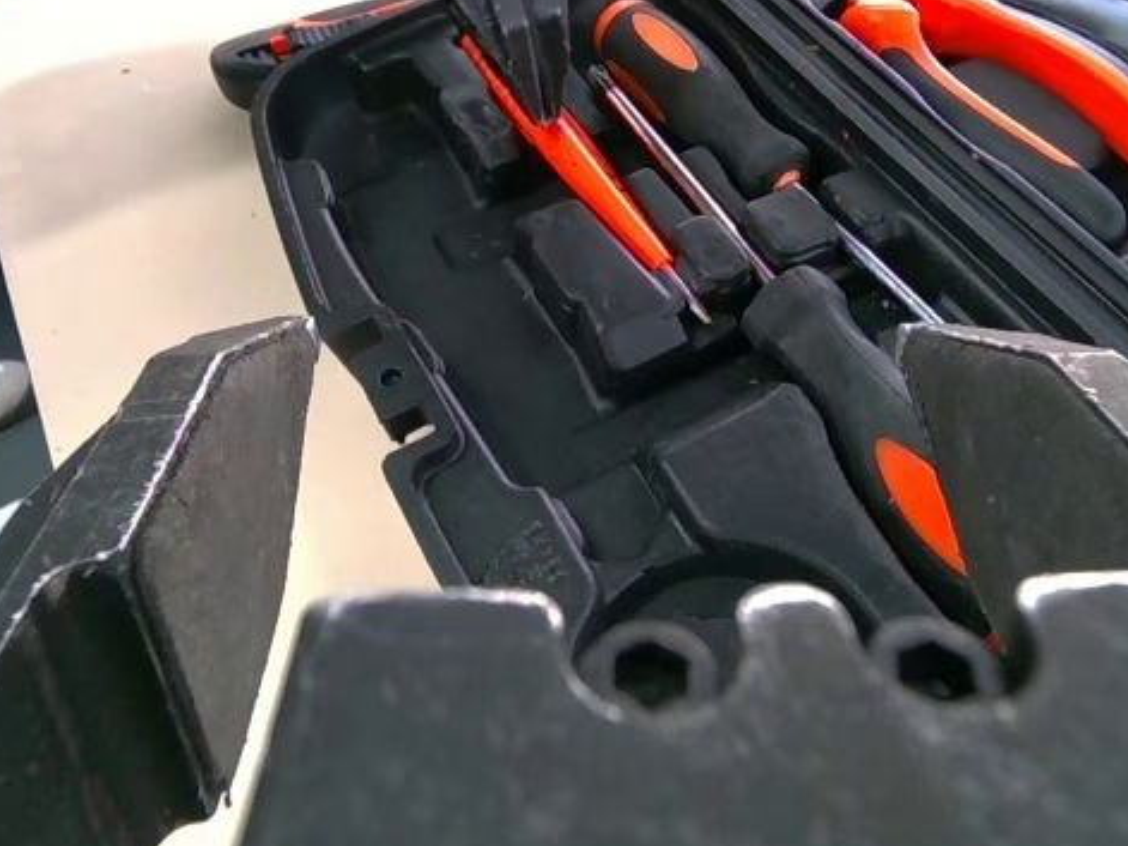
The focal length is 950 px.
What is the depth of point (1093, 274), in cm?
18.7
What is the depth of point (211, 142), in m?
0.284
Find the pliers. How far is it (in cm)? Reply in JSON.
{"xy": [918, 15], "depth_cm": 24.2}
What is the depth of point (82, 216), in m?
0.271
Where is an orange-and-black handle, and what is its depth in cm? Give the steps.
Position in the image: (662, 63)
Edge pixels: (672, 130), (725, 67)
Size in the image = √((725 - 672)² + (130 - 67)²) = 82 px
True size ≈ 2.1 cm
Depth = focal length × true size / size in the image = 950 × 2.1 / 82 = 24.3 cm
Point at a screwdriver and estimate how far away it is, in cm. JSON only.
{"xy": [561, 140], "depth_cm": 23.7}
